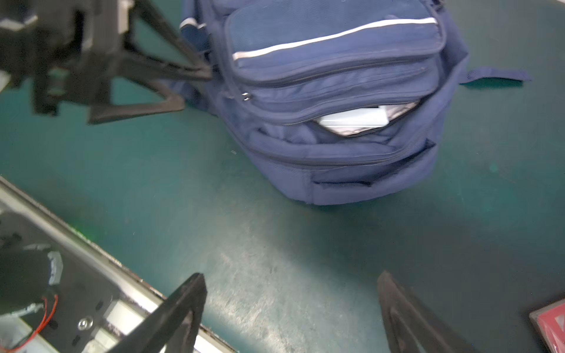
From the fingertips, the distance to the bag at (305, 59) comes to 18.6 cm.
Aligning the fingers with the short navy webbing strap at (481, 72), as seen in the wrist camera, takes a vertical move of 7.8 cm up.
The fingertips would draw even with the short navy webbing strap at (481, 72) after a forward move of 28.6 cm.
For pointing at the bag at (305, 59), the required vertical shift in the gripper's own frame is up.
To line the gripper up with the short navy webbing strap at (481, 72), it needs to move 31.6 cm right.
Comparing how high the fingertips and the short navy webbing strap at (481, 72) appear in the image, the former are lower.
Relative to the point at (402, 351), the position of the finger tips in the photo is higher.
